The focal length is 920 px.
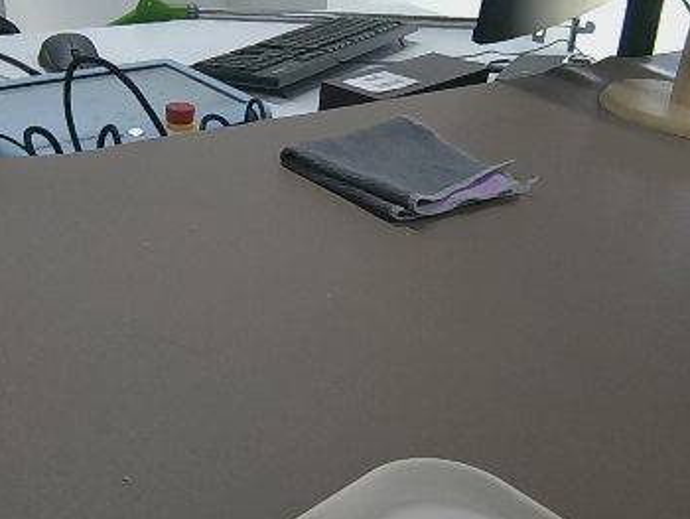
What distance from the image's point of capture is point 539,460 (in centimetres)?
37.2

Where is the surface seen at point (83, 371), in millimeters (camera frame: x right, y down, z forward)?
(-111, 48, 388)

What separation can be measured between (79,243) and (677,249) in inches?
14.14

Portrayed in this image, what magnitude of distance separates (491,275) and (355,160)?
150 millimetres

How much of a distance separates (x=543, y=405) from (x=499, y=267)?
0.132 m

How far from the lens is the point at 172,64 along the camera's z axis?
1079mm

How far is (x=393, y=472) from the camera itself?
33.6cm

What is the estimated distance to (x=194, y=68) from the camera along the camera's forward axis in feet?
3.769

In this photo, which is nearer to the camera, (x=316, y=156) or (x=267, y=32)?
(x=316, y=156)

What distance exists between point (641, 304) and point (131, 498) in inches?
11.91

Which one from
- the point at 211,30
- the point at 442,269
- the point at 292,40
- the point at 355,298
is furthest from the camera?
the point at 211,30

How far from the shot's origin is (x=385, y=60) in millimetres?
1323

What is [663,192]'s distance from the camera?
2.197ft

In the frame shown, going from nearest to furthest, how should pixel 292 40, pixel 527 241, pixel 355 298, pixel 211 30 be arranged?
pixel 355 298, pixel 527 241, pixel 292 40, pixel 211 30

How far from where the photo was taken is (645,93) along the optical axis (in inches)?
34.28

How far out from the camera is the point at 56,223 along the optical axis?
51.2 cm

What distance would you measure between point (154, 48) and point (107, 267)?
0.853 meters

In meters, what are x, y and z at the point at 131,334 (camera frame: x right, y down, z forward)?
(-0.098, 0.034, 0.419)

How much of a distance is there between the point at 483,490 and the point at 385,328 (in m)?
0.127

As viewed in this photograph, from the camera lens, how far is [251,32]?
1408mm

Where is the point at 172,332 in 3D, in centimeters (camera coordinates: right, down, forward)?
(-8.0, 3.4, 42.5)

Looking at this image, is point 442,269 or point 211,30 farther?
point 211,30

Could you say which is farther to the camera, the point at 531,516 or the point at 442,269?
the point at 442,269
